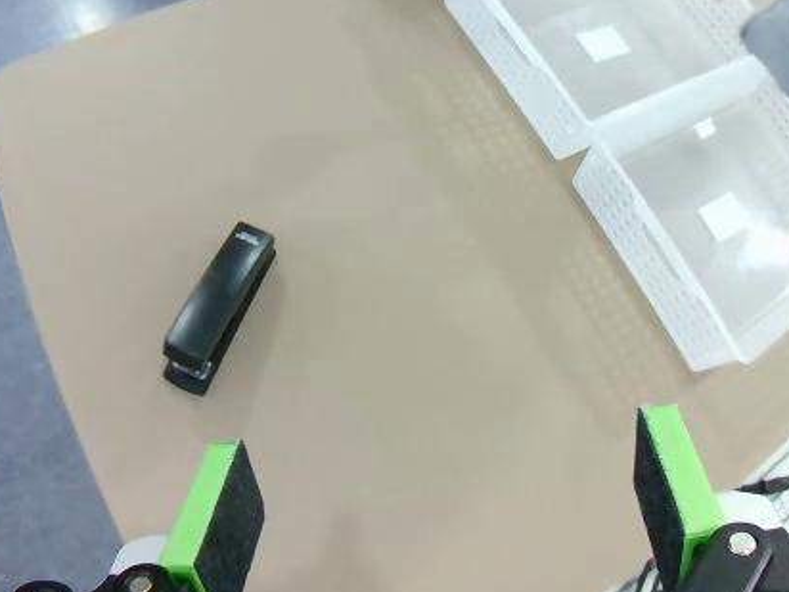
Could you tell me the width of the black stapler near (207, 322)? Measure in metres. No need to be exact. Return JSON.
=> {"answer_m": 0.04}
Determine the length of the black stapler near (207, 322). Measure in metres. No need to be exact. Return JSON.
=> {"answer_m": 0.12}
